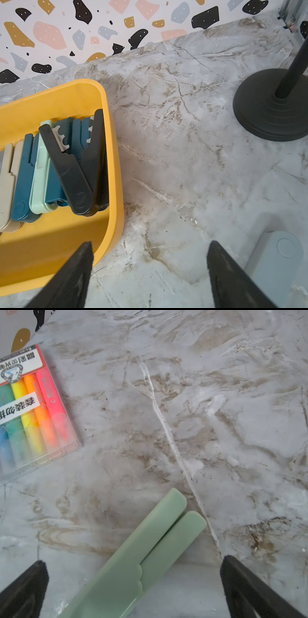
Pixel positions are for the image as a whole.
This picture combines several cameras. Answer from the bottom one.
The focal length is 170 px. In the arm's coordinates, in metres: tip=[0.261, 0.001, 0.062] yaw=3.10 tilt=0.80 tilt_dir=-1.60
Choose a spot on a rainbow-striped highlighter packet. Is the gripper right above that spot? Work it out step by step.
Rainbow-striped highlighter packet: at (17, 416)
Going straight down, the gripper lands at: (131, 560)
Error right in the image ≈ -0.117 m
Error up in the image ≈ 0.124 m
Image right, in the arm's axes = (cos(yaw), sin(yaw)) = (cos(3.10), sin(3.10)) = (-0.999, 0.042)
Image up, in the arm's axes = (-sin(yaw), cos(yaw)) = (-0.042, -0.999)
Move = error right × image right + error up × image up = -0.117 × (-0.999, 0.042) + 0.124 × (-0.042, -0.999) = (0.112, -0.129) m
Target = tip + move = (0.261, 0.001) + (0.112, -0.129) = (0.373, -0.128) m
Length of the move = √(0.112² + (-0.129)²) = 0.171 m
Lined up (within 0.02 m)? 0.171 ≥ 0.02, so no
